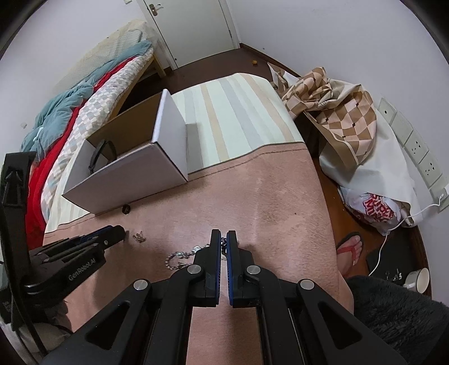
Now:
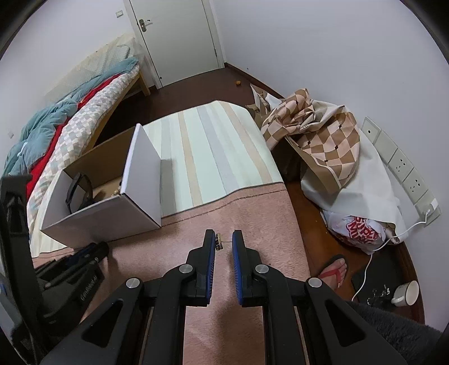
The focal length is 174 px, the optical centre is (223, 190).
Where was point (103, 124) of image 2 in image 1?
[120, 104]
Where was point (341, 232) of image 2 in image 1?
[358, 209]
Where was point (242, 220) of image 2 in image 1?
[268, 172]
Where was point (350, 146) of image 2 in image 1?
[366, 123]
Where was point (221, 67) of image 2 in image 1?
[237, 47]
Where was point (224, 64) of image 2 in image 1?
[240, 44]
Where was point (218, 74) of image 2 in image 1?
[233, 54]
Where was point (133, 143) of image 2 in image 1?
[162, 103]
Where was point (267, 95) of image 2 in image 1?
[285, 73]
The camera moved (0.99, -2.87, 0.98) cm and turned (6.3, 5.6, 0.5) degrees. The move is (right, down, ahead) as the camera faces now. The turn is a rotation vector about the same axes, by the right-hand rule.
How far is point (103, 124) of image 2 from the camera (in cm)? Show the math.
Same point in image 1: (120, 104)
Lens distortion: too large to triangulate
Depth ≈ 72.4 cm
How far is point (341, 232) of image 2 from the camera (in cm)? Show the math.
Same point in image 1: (358, 209)
Lens distortion: too large to triangulate
Depth ≈ 44.5 cm
